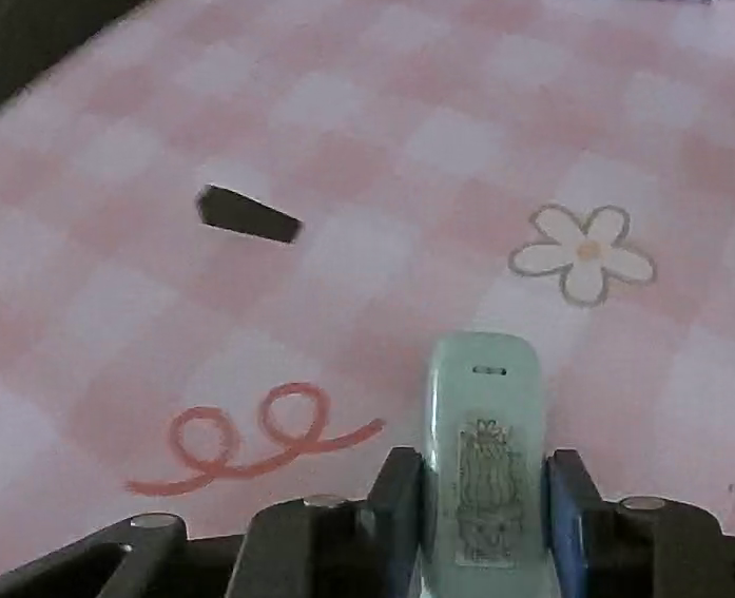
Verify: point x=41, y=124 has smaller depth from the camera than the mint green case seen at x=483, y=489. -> No.
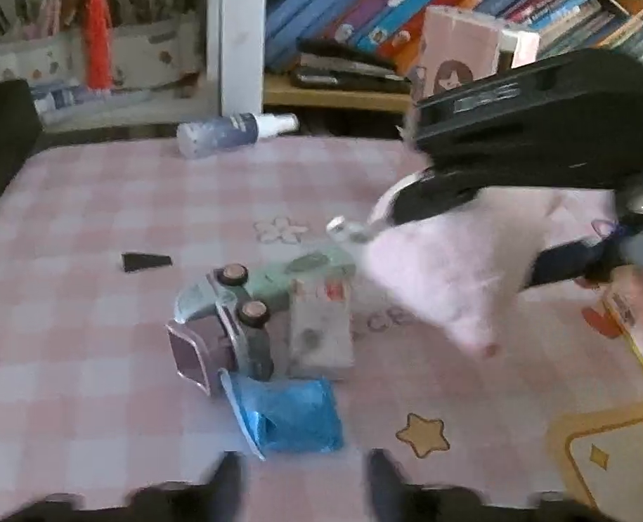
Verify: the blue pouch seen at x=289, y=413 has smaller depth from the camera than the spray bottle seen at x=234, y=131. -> Yes.
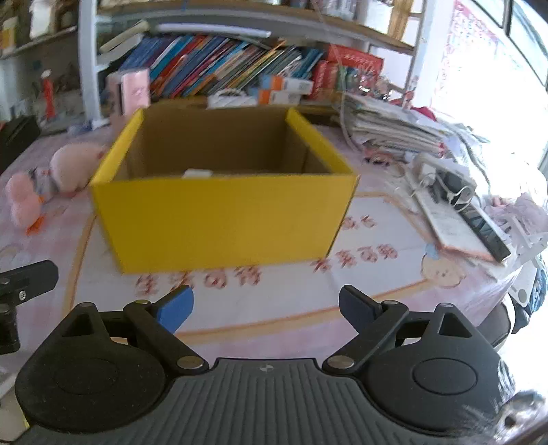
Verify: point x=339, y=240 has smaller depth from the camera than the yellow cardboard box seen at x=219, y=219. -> No.
